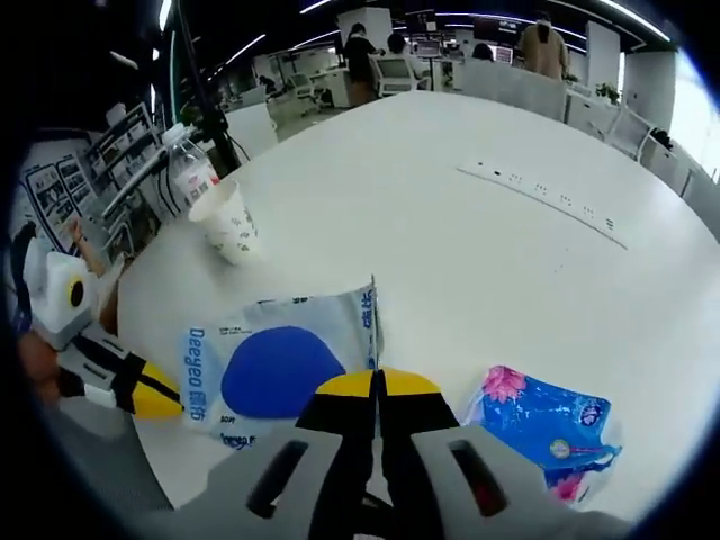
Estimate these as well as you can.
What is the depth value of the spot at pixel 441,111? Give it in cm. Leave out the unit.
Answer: 53
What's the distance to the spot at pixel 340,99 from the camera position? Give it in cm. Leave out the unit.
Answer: 343
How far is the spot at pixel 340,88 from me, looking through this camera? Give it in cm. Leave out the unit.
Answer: 325
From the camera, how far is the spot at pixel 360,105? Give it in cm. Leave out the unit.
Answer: 309
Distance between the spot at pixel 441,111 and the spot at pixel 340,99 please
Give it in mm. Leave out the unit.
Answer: 3870
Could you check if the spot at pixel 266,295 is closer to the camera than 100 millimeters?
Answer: No
